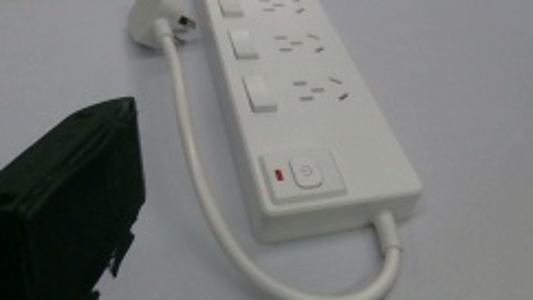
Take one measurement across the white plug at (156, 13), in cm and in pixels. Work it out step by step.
Real size ≈ 3.8 cm
Opposite edges: (130, 29), (179, 0)
Size in the image = √((179 − 130)² + (29 − 0)²) = 57 px
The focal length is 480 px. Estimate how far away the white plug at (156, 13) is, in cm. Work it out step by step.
Distance from the camera = focal length × real size ÷ size in the image = 480 × 3.8 ÷ 57 = 32.0 cm
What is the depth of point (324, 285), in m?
0.219
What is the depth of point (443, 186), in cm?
28.0
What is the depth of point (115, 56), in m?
0.305
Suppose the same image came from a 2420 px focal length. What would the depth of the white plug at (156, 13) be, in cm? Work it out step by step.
Distance from the camera = focal length × real size ÷ size in the image = 2420 × 3.8 ÷ 57 = 161.3 cm
